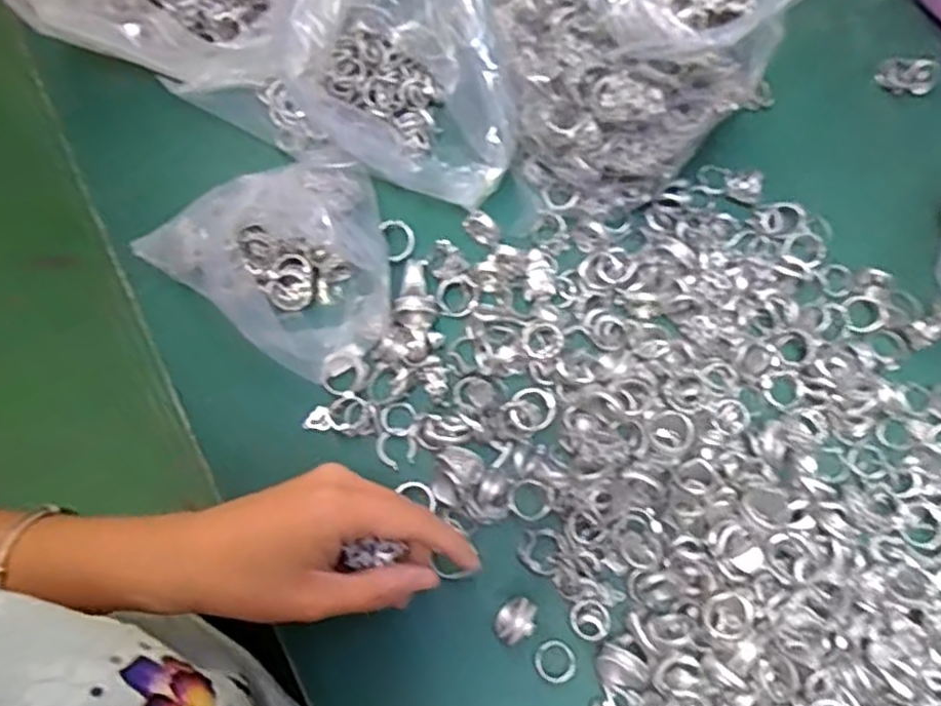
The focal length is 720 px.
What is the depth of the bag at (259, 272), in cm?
40.9
